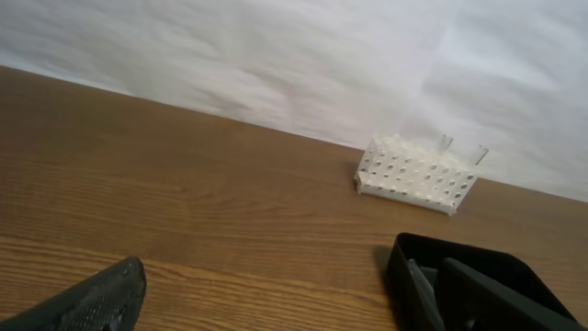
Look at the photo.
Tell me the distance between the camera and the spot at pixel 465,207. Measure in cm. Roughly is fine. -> 56 centimeters
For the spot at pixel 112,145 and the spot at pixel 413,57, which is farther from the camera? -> the spot at pixel 413,57
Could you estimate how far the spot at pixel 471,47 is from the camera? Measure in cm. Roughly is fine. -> 56 centimeters
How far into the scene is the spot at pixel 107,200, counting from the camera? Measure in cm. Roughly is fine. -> 34 centimeters
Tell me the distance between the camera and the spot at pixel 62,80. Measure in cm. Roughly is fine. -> 58 centimeters
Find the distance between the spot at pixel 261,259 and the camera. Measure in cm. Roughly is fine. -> 33 centimeters
